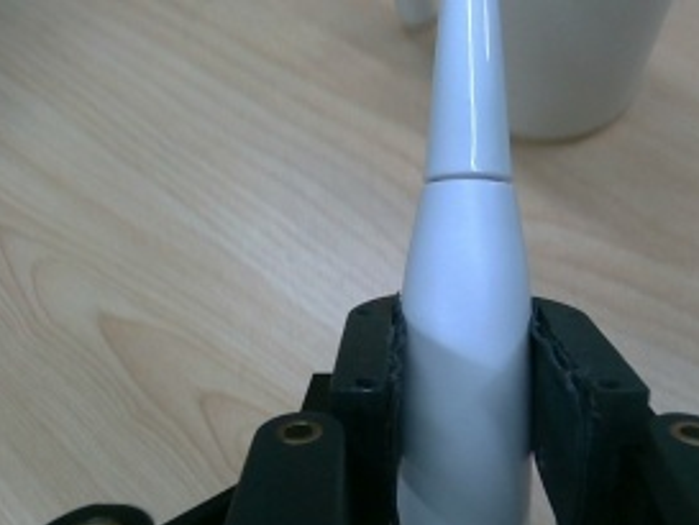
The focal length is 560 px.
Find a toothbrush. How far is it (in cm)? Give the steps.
Position in the image: (464, 298)
Edge pixels: (403, 307), (528, 307)
Size in pixels = 528 - 403 = 125 px
True size ≈ 2.1 cm
Depth = focal length · true size / size in pixels = 560 · 2.1 / 125 = 9.4 cm
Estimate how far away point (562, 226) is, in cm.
20.2
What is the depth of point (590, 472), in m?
0.076
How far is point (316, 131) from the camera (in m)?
0.231
